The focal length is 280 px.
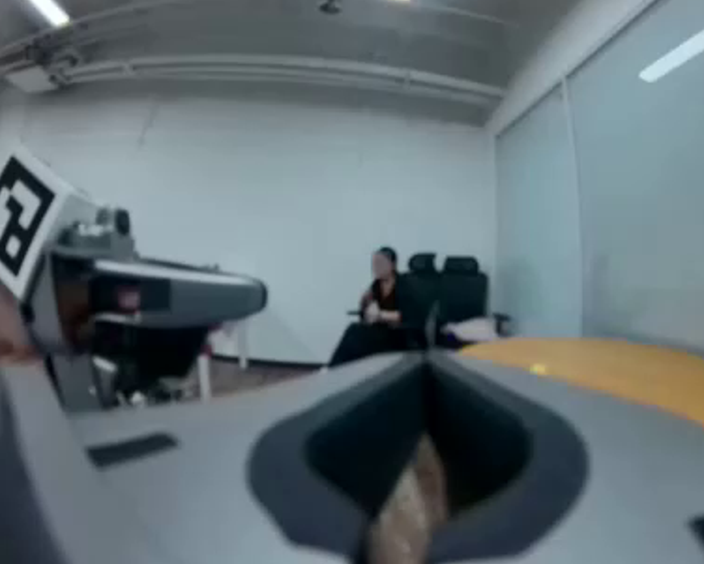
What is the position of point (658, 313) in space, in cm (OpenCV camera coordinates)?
(126.3, 22.4, 78.3)

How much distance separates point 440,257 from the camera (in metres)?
2.604

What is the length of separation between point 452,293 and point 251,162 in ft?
7.598

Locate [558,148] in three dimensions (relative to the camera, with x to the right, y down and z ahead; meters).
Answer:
(1.353, -0.844, 1.386)

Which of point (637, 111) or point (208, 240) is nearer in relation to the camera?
point (637, 111)

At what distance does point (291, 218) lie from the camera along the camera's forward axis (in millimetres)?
2671

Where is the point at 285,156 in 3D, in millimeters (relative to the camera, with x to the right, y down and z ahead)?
(-699, -1201, 2638)

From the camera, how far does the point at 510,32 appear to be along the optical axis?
5.572ft

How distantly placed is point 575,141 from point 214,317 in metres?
1.952

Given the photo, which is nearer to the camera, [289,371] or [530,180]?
[530,180]

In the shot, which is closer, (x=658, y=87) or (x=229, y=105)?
(x=658, y=87)

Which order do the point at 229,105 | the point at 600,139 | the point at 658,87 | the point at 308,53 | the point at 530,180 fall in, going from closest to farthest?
the point at 658,87, the point at 600,139, the point at 530,180, the point at 308,53, the point at 229,105

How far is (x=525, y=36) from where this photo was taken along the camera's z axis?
149.2 cm

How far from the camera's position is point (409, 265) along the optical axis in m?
2.386

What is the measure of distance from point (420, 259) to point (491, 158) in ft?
4.412

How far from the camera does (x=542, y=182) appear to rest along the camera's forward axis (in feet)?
5.305

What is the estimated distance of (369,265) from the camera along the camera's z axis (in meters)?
2.649

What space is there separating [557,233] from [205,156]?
3.267 m

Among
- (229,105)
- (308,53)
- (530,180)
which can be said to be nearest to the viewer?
(530,180)

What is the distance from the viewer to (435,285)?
2.270 metres

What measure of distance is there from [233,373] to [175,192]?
1847 mm

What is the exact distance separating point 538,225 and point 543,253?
0.222 metres

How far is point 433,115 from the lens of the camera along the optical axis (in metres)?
2.527
